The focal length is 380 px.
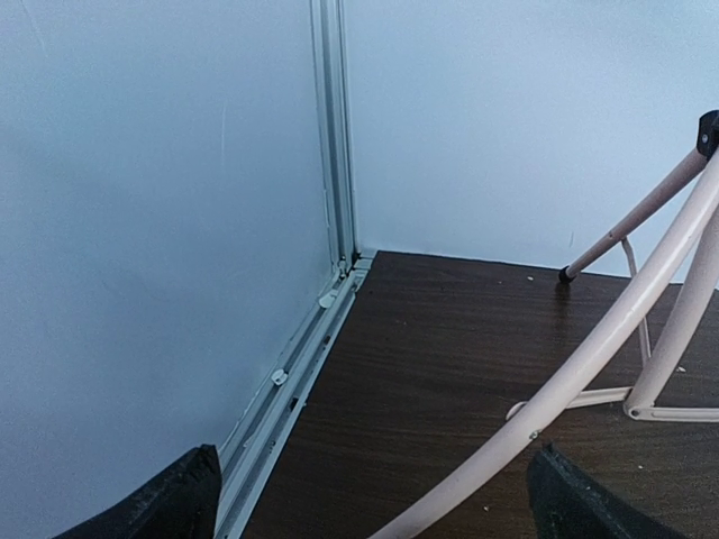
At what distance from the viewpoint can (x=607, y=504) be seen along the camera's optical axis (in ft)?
0.19

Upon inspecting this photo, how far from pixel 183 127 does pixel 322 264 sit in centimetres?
30.7

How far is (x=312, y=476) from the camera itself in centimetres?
23.9

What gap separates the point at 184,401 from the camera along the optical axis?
0.25 m

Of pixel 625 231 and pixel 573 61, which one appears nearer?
pixel 625 231

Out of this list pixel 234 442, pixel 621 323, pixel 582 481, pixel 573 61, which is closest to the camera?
pixel 582 481

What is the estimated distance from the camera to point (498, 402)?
0.941ft

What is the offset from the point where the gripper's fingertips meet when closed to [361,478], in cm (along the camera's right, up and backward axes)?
(-0.7, -8.4, -14.3)

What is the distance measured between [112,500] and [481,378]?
29.5 centimetres

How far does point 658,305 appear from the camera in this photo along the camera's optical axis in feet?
1.23

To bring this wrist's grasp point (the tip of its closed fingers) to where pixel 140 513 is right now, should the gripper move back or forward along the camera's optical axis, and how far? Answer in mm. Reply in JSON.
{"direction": "back", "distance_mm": 35}

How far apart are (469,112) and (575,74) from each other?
13.9 centimetres

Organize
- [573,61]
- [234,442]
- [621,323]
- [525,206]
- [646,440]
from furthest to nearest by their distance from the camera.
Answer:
[525,206], [573,61], [234,442], [646,440], [621,323]

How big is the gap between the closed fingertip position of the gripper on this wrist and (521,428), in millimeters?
71

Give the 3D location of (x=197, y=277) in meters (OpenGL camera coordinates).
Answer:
(-0.128, 0.002, -0.259)

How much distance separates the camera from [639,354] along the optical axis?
0.32 meters

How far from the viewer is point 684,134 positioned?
0.33m

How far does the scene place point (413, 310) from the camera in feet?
1.30

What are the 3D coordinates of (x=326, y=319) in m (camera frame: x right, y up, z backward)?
(-0.049, -0.043, -0.417)

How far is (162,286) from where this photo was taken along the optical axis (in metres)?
0.22

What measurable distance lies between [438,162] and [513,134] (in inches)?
3.96

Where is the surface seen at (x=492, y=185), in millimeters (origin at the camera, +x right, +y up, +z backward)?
(153, 119, -445)

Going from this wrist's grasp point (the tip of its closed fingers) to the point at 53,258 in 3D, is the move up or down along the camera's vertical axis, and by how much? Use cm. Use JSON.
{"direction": "up", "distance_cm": 6.3}

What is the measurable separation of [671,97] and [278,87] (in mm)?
451

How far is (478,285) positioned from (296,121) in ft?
0.91

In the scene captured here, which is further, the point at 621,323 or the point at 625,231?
the point at 625,231
